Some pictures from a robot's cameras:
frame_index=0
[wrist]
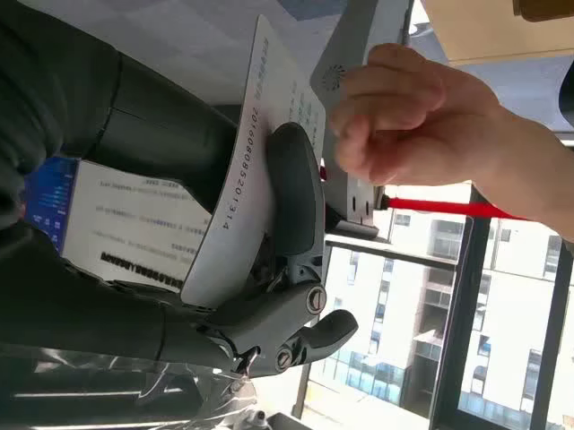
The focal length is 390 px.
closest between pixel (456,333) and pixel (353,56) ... Pixel (353,56)
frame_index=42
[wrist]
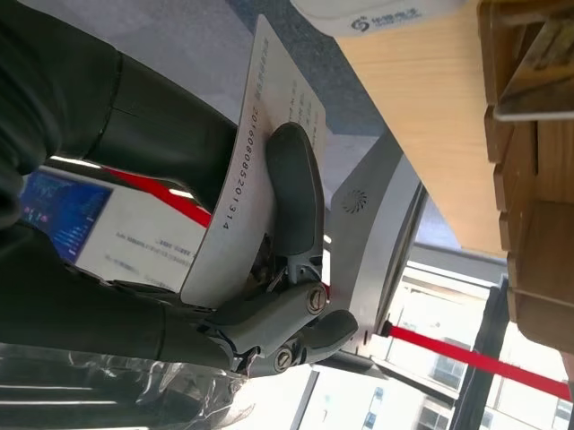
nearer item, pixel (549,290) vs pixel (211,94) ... Pixel (549,290)
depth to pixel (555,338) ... 0.2 meters
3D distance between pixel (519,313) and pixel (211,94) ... 2.4 meters
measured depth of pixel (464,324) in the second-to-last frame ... 3.2 meters
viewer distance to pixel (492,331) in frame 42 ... 3.3 meters
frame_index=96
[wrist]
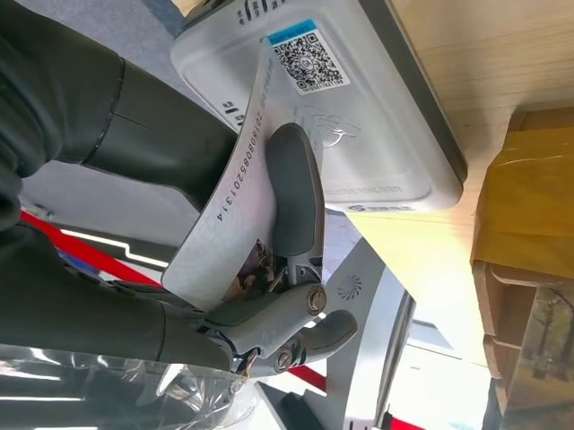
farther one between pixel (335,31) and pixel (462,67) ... Pixel (462,67)
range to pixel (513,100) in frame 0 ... 2.6 meters
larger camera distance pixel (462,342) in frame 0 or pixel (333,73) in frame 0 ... Pixel (462,342) in frame 0
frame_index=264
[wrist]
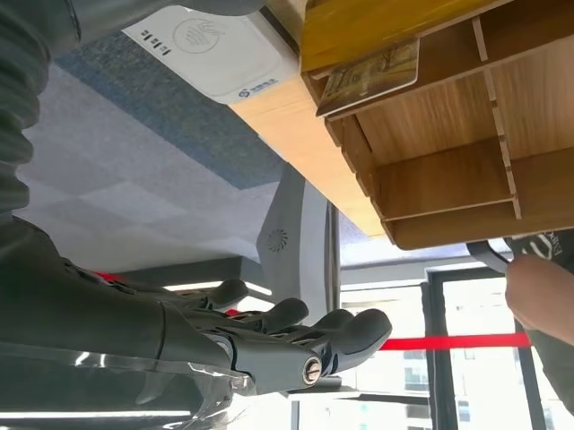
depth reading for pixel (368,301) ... 4.1 meters
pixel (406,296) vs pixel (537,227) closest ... Pixel (537,227)
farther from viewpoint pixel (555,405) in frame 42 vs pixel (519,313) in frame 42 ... Pixel (555,405) in frame 42
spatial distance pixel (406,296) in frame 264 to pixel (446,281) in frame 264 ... 0.5 meters
